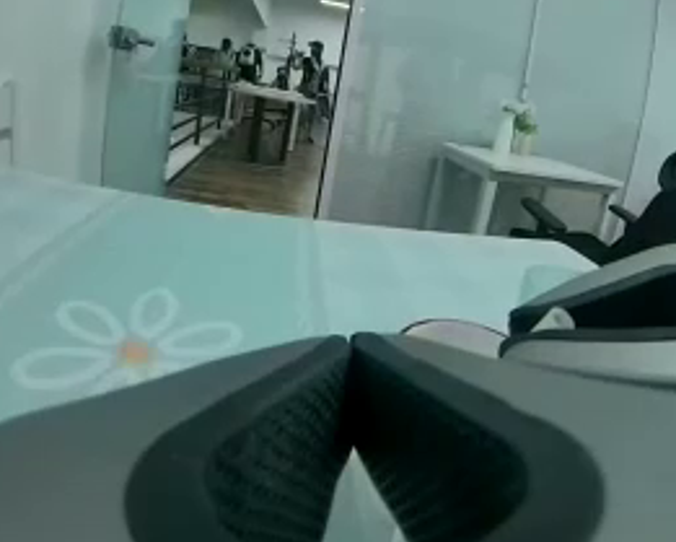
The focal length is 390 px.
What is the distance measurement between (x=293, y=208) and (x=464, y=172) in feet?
4.373

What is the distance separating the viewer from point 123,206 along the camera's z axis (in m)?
0.460

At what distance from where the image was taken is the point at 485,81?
6.377 ft

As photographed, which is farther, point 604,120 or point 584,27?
point 604,120

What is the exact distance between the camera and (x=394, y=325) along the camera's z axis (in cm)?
36.1

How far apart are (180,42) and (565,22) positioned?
7.457 feet

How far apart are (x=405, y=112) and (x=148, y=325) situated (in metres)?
1.963

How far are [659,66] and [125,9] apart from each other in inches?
129.11

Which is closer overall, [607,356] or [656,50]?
[607,356]

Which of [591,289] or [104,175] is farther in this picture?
[104,175]

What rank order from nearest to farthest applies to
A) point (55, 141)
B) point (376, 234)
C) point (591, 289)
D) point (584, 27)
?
point (591, 289) < point (376, 234) < point (55, 141) < point (584, 27)

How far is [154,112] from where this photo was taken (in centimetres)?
150.7

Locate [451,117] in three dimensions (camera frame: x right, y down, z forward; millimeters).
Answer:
(650, -833, 2016)

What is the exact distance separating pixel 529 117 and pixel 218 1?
2.847 metres

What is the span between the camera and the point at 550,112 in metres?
2.088

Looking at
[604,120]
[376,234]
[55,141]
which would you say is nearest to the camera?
[376,234]

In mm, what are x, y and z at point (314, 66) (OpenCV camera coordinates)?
(-219, -1755, 3056)

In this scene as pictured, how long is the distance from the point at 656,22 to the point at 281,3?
316.3cm

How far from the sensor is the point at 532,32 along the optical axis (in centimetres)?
183.4

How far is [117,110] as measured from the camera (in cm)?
113.2

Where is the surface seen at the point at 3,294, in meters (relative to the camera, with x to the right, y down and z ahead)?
(-0.260, 0.037, 0.268)

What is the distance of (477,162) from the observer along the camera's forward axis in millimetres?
1611

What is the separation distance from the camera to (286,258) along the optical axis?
439mm
